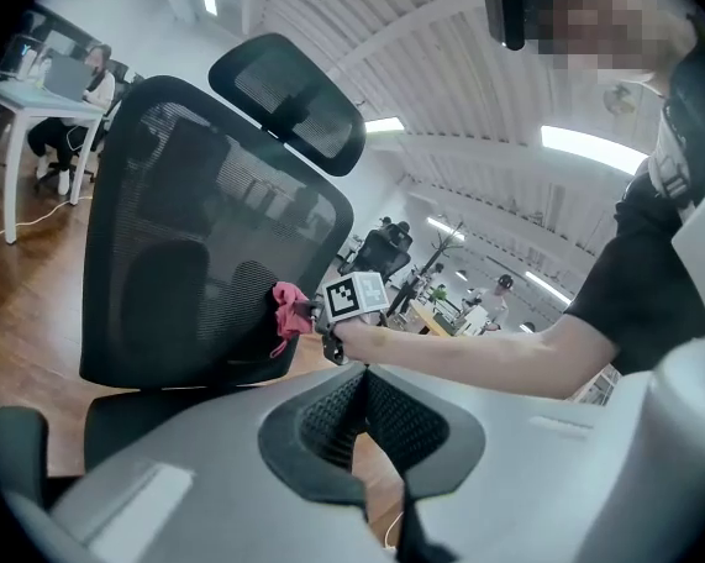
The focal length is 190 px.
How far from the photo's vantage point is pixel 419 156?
3.052m

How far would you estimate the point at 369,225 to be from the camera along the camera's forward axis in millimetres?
4386

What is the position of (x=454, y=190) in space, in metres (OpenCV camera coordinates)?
(2.103, -1.877, 3.310)

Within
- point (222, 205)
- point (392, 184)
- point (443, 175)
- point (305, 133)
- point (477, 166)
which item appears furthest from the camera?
point (392, 184)

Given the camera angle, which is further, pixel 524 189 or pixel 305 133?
pixel 524 189

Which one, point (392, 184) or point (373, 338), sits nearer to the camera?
point (373, 338)

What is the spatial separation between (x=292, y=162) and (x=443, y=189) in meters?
4.208

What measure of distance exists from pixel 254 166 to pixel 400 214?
4.728 m

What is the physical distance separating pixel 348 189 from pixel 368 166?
2.257 ft

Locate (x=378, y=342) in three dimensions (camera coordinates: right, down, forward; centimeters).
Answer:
(3.8, 9.1, 26.7)

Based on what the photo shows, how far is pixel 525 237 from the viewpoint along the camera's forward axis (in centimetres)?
230.5

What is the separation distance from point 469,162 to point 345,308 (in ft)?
10.623

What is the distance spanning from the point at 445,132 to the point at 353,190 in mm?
2216

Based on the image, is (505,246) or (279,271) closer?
(279,271)

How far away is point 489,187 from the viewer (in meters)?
2.410

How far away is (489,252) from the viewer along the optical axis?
3.854 m

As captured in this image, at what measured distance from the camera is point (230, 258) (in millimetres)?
281

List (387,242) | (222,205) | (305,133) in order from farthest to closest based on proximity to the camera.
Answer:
1. (387,242)
2. (305,133)
3. (222,205)

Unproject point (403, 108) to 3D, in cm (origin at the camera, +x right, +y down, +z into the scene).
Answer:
(72.1, -256.9, 209.0)

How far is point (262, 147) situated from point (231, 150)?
0.055 metres

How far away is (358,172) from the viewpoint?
3.674 meters

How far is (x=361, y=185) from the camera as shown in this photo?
3846 mm

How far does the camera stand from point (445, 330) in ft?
4.915
